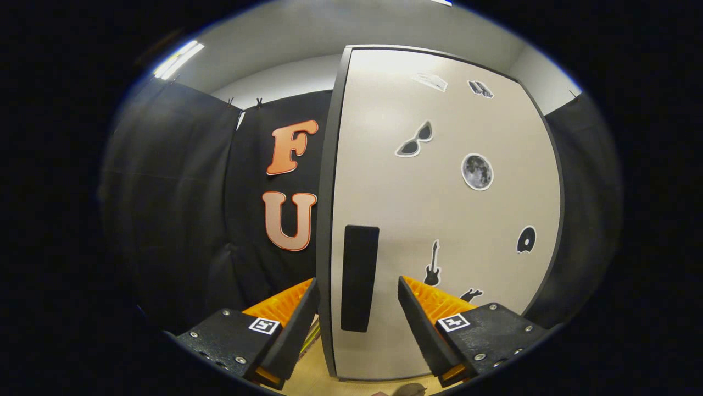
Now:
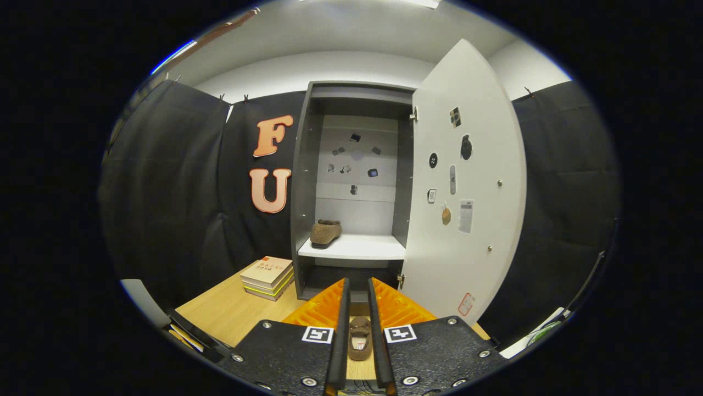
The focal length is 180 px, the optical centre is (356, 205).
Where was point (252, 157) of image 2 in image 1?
[266, 176]
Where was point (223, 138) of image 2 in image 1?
[232, 151]
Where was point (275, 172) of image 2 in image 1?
[296, 198]
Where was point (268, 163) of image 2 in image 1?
[286, 183]
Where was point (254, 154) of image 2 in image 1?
[267, 171]
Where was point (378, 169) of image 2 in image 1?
hidden
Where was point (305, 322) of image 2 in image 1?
on the gripper
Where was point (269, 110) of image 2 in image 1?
[288, 115]
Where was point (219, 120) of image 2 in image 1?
[226, 128]
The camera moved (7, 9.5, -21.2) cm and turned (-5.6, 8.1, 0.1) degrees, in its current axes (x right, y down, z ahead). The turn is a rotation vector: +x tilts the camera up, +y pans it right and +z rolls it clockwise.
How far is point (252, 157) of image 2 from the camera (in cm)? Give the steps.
In image 1: (266, 176)
Lens distortion: too large to triangulate
Depth by eye ≈ 94.3 cm
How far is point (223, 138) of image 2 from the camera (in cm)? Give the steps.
In image 1: (232, 151)
Lens distortion: too large to triangulate
Depth by eye ≈ 92.6 cm
